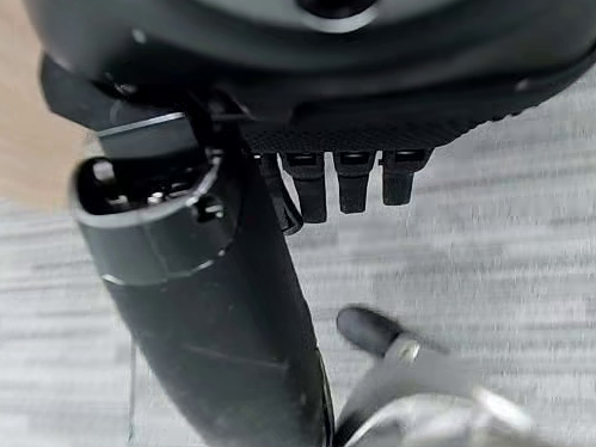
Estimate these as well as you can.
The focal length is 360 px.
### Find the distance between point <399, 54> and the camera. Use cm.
approx. 5.1 centimeters

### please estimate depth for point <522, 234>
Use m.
approx. 0.535 meters

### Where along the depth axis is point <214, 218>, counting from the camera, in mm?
approx. 64 millimeters

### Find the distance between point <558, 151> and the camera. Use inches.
approx. 21.3 inches

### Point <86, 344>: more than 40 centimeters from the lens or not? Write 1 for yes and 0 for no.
1

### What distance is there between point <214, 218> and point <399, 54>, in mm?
approx. 38 millimeters

